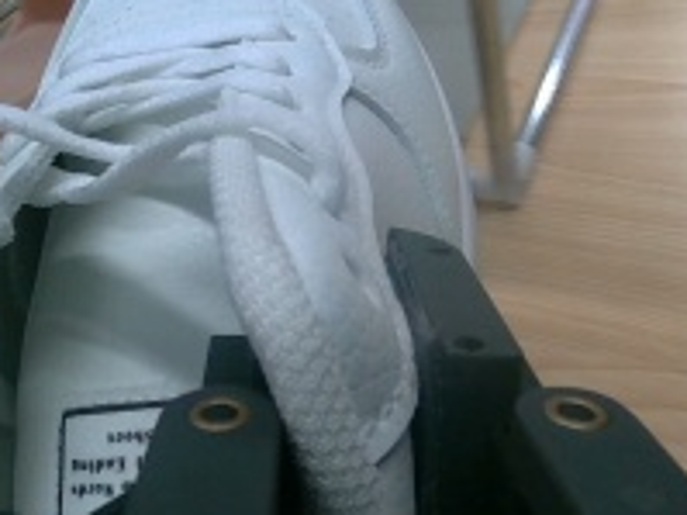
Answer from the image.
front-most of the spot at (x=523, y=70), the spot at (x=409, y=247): spot at (x=409, y=247)
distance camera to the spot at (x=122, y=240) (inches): 4
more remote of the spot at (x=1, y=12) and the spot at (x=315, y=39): spot at (x=1, y=12)
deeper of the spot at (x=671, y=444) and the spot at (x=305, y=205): spot at (x=671, y=444)
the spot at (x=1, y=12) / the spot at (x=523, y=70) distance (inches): 18
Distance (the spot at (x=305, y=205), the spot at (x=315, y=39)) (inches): 2
